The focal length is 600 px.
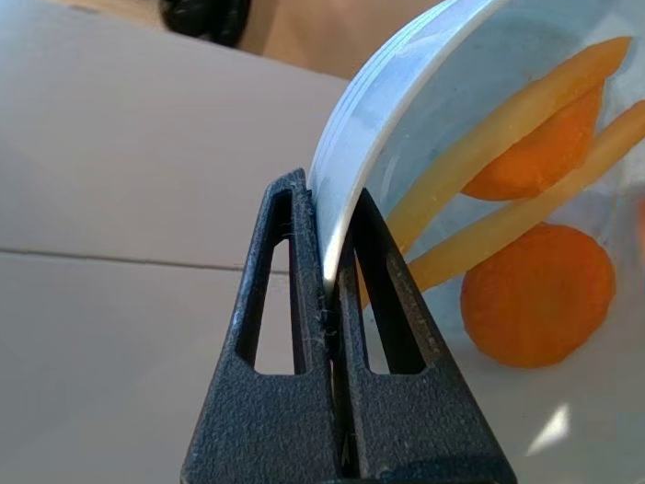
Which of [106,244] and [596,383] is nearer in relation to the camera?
[596,383]

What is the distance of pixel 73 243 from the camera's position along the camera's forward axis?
0.419 metres

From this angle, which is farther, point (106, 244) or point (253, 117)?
point (253, 117)

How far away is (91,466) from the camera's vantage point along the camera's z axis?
1.087 ft

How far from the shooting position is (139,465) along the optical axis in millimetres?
347

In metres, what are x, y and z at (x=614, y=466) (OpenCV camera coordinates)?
(0.086, 0.067, 0.188)

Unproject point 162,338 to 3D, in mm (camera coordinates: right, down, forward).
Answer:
(-112, 67, 411)

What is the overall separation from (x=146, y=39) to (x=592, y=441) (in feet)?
1.986

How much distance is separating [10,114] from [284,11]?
40.65 inches

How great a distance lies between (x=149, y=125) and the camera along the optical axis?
0.548 metres

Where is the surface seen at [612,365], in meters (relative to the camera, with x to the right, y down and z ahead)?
(0.090, 0.038, 0.197)

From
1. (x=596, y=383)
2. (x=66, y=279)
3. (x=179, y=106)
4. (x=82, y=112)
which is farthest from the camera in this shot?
(x=179, y=106)

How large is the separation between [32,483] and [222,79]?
0.477 meters

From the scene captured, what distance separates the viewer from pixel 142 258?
445 mm

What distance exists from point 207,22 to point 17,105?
3.998 ft

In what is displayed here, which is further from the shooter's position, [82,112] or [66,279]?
[82,112]

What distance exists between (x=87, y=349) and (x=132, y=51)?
36.6 cm

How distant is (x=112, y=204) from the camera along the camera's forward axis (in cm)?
46.3

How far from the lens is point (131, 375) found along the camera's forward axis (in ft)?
1.248

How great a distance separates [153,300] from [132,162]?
14.3cm

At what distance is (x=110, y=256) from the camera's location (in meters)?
0.430

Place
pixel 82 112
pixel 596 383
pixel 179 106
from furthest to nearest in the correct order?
pixel 179 106, pixel 82 112, pixel 596 383

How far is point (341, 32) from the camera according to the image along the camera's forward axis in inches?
46.65
